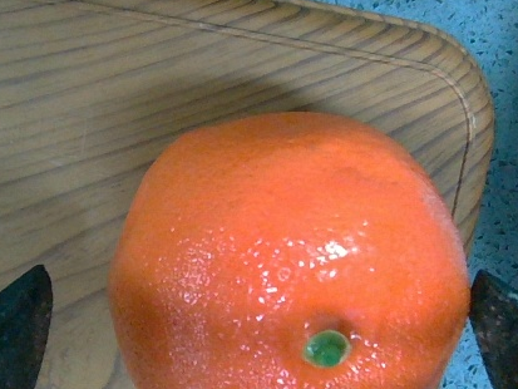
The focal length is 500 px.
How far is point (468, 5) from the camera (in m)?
0.152
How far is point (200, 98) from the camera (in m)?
0.132
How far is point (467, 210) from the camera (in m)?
0.148
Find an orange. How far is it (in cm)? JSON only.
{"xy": [289, 279], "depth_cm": 8.1}
